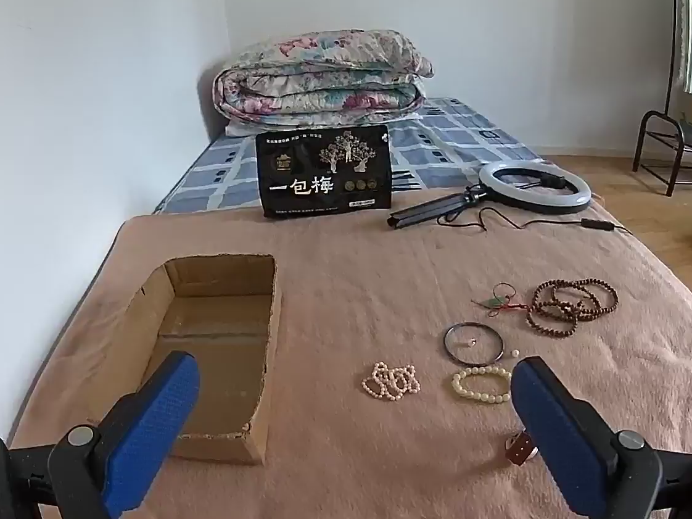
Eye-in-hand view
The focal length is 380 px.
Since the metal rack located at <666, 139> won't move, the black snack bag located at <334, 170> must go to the right in the image to meet it.
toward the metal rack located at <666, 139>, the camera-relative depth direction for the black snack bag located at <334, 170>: farther
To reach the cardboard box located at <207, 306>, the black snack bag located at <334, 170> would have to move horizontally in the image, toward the left.
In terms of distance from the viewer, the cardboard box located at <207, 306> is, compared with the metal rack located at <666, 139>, closer.
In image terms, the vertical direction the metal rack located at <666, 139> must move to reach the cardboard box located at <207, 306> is down.
